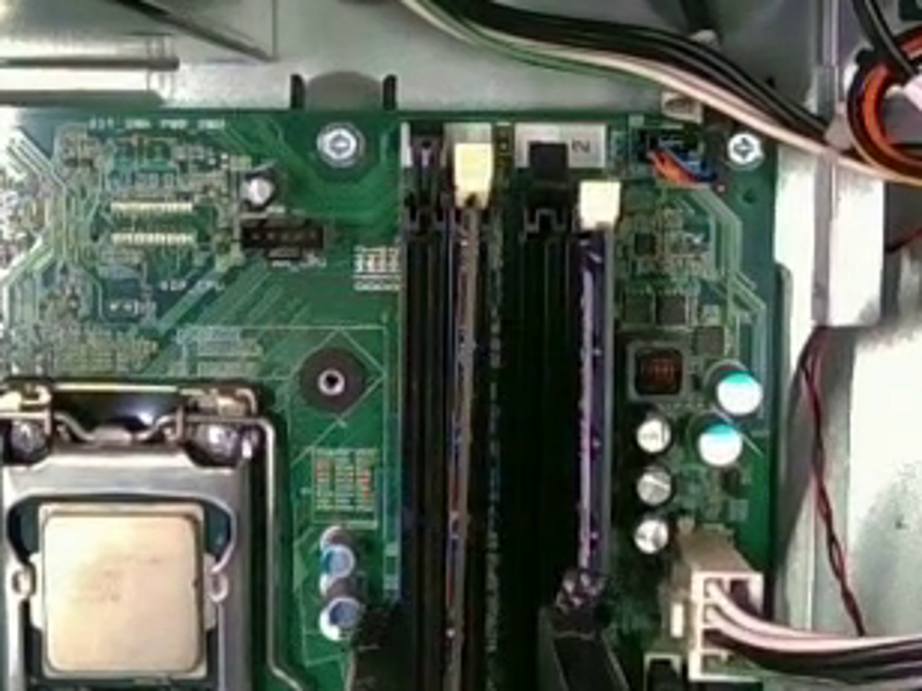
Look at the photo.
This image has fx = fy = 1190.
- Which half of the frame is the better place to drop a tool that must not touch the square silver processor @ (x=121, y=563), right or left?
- right
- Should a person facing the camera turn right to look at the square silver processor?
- yes
